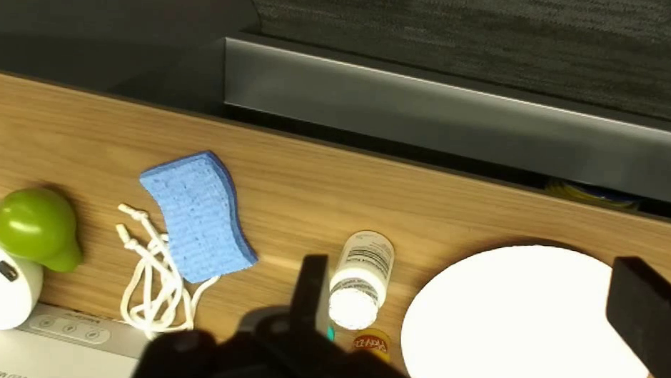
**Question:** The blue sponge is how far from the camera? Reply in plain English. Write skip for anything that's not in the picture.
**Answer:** Maybe 47.5 centimetres.

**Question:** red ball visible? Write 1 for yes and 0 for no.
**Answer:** 0

